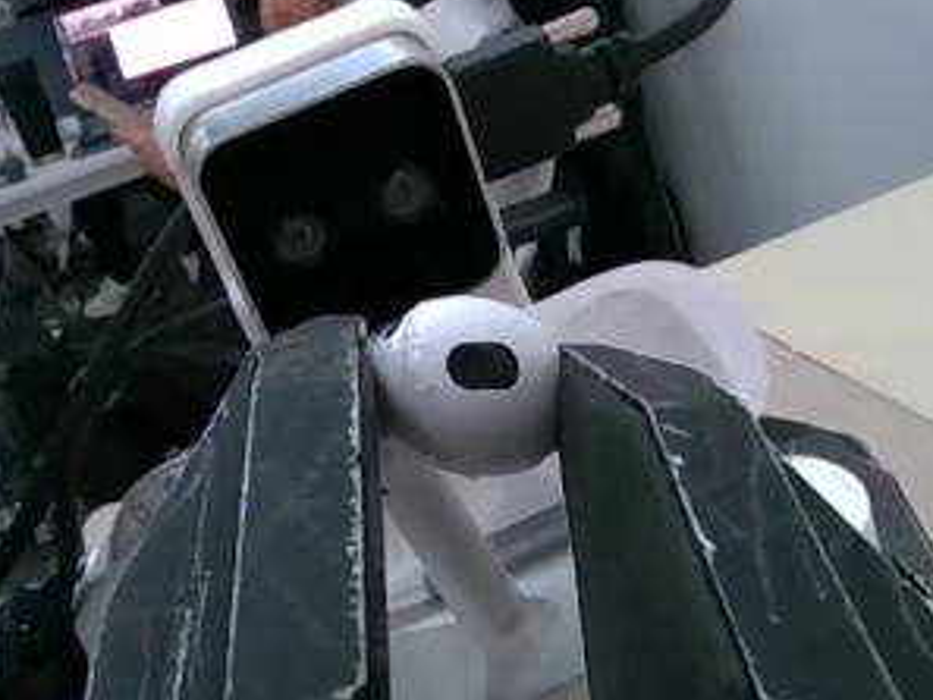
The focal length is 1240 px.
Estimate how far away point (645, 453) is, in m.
0.07
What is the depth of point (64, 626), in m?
0.30
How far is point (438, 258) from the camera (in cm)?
19.0
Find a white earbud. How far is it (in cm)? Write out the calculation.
Pixel: (469, 365)
Opposite edges: (464, 296), (464, 472)
Size in pixels = 472 - 296 = 176 px
True size ≈ 1.5 cm
Distance from the camera = focal length · true size / size in pixels = 1240 · 1.5 / 176 = 10.6 cm
